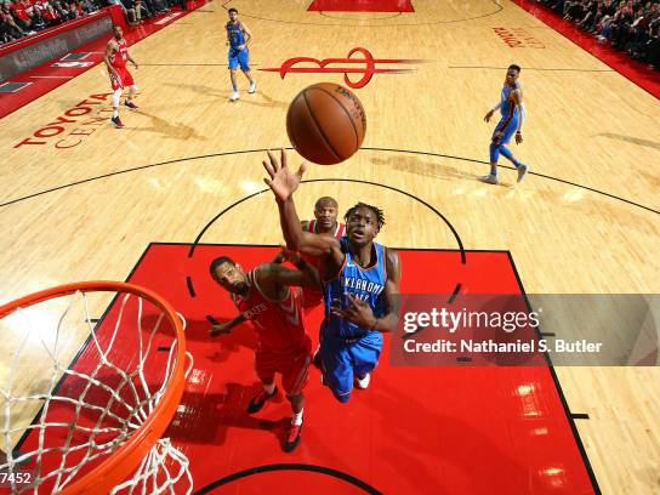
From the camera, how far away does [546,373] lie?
360cm

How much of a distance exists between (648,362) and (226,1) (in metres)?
19.8

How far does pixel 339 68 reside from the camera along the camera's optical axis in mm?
10381

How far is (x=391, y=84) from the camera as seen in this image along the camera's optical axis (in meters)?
9.60

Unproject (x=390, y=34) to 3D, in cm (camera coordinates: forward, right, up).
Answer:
(1332, 186, 660)

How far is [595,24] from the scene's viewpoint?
45.1 ft

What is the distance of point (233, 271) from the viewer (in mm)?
2670

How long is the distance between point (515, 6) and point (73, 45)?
16.1 metres

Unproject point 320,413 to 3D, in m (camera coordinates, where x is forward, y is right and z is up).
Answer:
(3.27, -0.07, -1.27)

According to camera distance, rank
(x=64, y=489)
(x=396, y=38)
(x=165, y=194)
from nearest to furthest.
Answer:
(x=64, y=489) < (x=165, y=194) < (x=396, y=38)

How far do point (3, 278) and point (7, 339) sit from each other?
0.98 m

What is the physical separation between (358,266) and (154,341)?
2.27m

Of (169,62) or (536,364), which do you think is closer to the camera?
(536,364)

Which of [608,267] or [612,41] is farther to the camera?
[612,41]

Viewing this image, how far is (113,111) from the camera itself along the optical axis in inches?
322

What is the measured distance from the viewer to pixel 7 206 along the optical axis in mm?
5699

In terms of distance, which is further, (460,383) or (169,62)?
(169,62)

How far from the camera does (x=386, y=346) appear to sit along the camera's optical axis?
12.5 ft

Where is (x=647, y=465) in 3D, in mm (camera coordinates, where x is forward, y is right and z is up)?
(3021, 2207, -1516)

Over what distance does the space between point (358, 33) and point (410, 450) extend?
43.1 ft

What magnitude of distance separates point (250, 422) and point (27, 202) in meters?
4.79

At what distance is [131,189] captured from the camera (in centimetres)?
603

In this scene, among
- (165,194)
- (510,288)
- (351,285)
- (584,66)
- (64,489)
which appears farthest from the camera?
(584,66)
